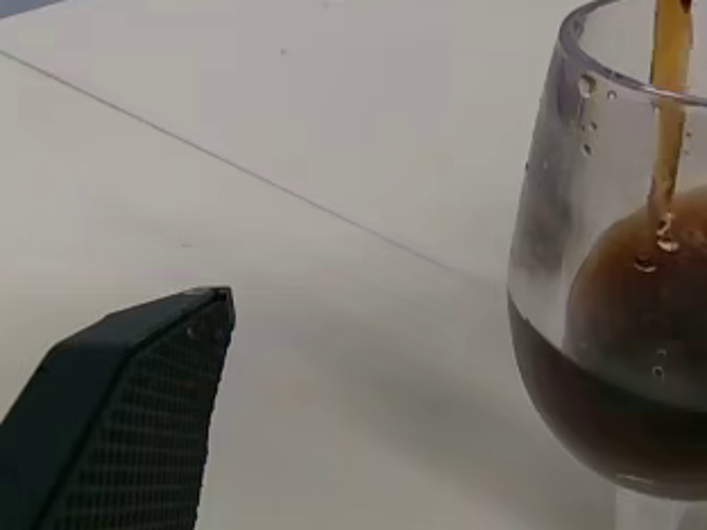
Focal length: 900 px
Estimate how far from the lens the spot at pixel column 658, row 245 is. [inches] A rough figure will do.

6 in

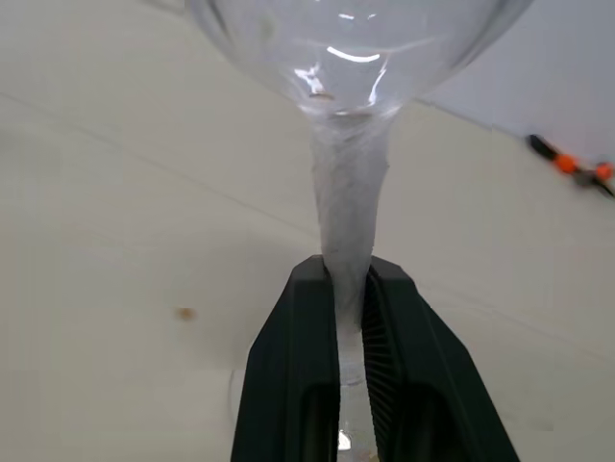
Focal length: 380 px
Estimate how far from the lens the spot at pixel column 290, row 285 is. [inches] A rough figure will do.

3 in

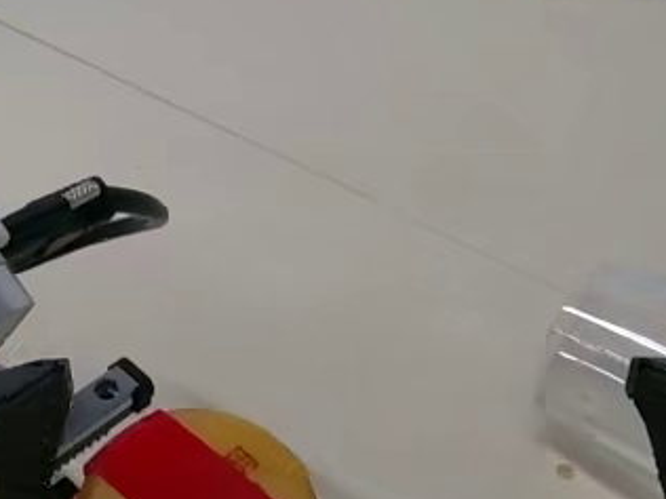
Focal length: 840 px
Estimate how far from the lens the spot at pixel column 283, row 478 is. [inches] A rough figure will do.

4 in

